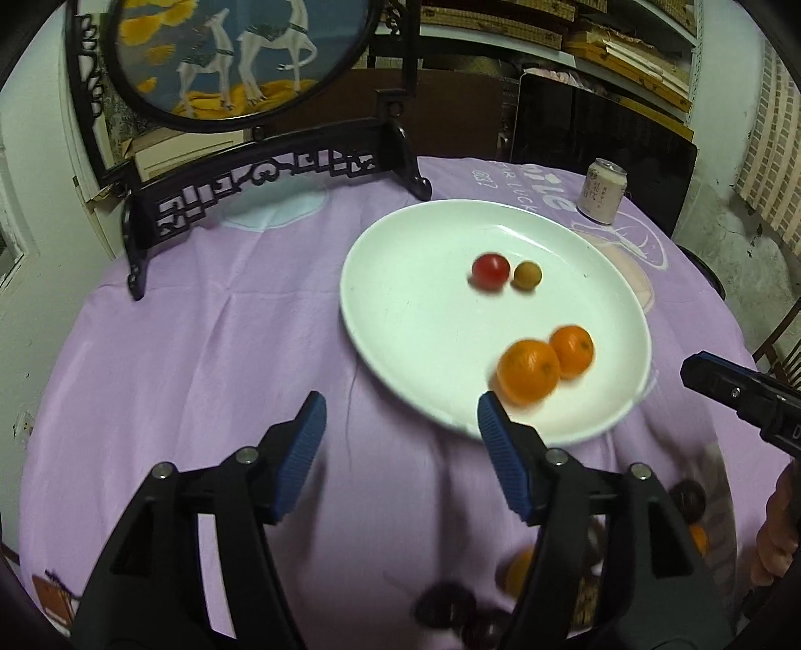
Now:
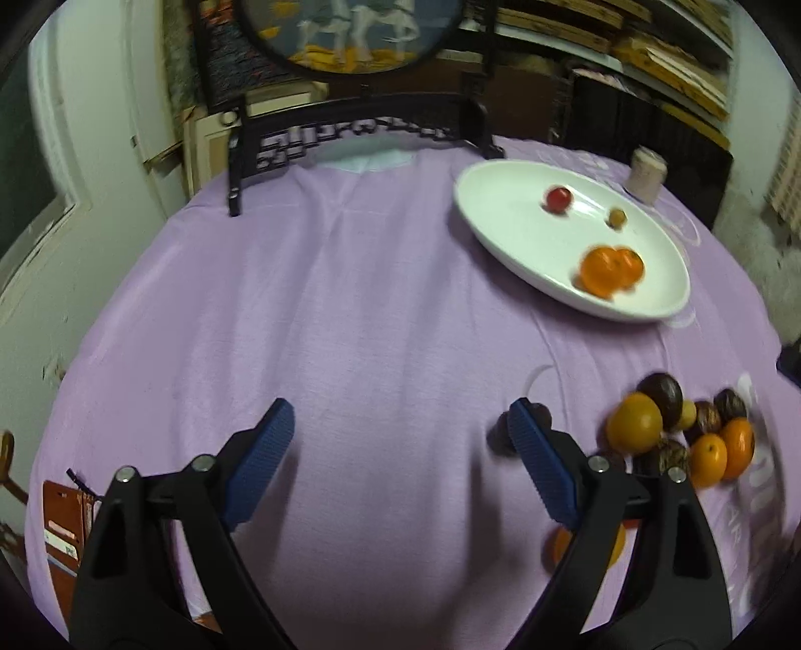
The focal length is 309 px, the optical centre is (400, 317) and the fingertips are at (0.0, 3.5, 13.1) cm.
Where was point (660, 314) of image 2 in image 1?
[609, 424]
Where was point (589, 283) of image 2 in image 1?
[510, 394]
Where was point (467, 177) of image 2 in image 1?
[361, 245]
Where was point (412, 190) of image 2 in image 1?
[311, 257]
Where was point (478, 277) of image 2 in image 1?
[361, 398]
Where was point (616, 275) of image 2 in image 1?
[544, 382]
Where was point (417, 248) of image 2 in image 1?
[302, 350]
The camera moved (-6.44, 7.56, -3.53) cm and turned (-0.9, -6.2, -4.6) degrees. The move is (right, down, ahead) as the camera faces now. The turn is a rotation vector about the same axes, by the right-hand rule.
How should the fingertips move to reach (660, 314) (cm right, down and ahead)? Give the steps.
Match in image 1: (609, 424)
Lens distortion: too large to triangulate
Depth by eye ≈ 16.5 cm
Right of the camera ≈ 18.9 cm
Down from the camera ≈ -0.2 cm
Offset = (right, down, depth) - fingertips = (18.9, -0.2, 16.5) - (0.0, 3.5, 13.1) = (18.9, -3.7, 3.4) cm
If I closed now, would that point be between the fingertips? no
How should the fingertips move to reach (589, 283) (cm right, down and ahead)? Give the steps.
Match in image 1: (510, 394)
Lens distortion: too large to triangulate
Depth by eye ≈ 20.1 cm
Right of the camera ≈ 14.3 cm
Down from the camera ≈ -2.6 cm
Offset = (right, down, depth) - fingertips = (14.3, -2.6, 20.1) - (0.0, 3.5, 13.1) = (14.3, -6.1, 7.0) cm
If I closed now, would that point be between the fingertips? no
